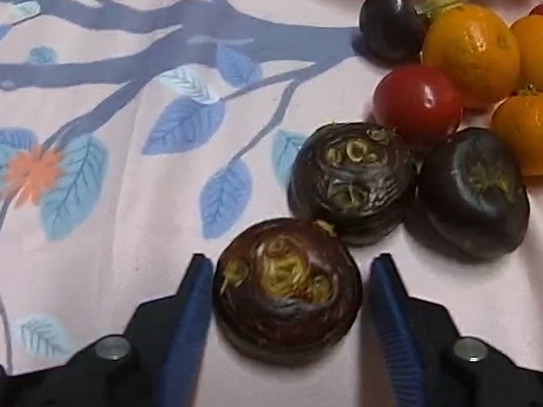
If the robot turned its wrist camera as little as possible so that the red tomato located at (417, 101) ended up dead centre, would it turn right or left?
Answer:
right
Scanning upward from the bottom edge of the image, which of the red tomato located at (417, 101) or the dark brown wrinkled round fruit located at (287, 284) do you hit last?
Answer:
the red tomato
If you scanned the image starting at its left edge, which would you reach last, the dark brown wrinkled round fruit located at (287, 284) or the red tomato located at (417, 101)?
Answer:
the red tomato
